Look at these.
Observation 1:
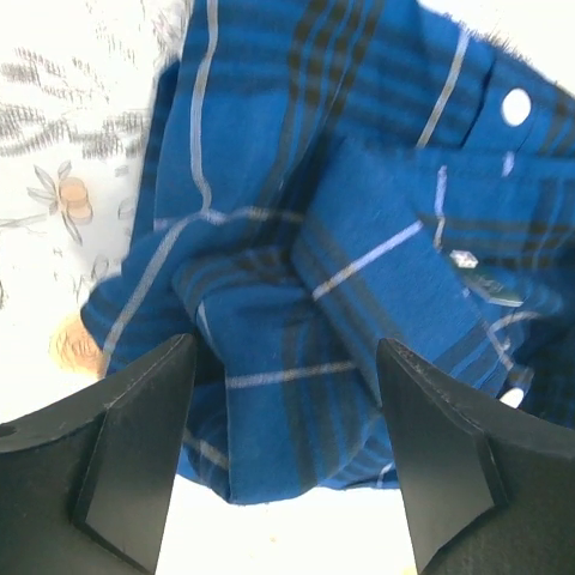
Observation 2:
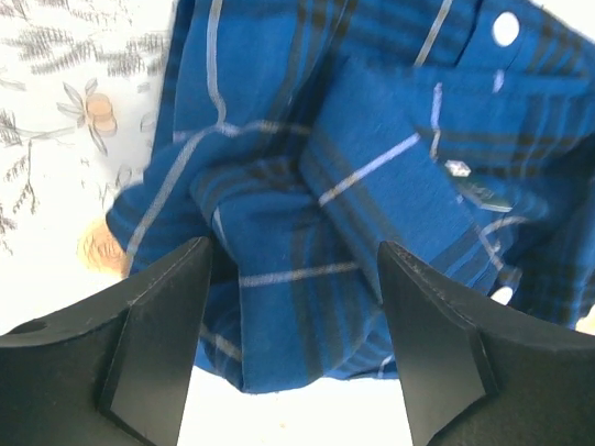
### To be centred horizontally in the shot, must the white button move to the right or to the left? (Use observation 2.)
Left.

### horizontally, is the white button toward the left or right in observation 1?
Right.

